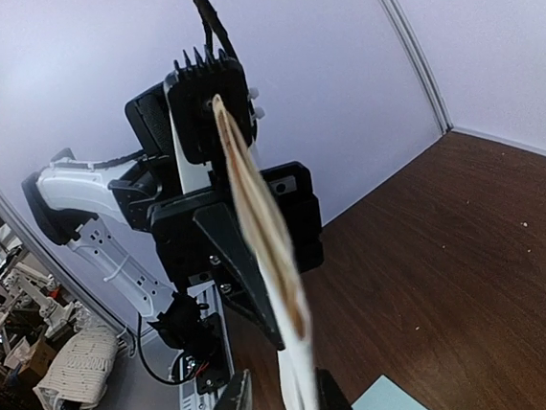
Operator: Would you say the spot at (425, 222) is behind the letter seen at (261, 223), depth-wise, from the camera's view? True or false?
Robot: True.
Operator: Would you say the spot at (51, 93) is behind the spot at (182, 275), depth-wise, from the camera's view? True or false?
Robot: True.
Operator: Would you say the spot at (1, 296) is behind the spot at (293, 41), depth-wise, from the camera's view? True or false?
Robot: True.
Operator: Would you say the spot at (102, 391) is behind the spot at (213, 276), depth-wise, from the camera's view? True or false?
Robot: True.
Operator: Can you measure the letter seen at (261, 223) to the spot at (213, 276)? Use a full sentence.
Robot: Measured point to point, the letter seen at (261, 223) and the spot at (213, 276) are 6.4 cm apart.
